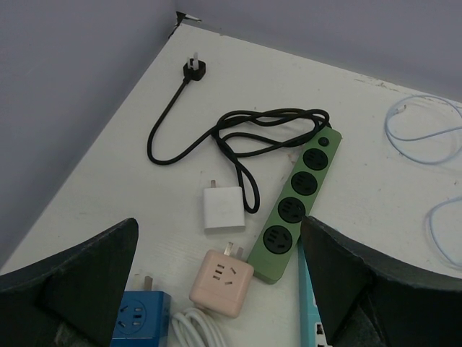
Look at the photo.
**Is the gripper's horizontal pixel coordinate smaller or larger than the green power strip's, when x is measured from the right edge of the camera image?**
larger

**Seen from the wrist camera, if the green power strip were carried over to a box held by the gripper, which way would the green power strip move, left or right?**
left

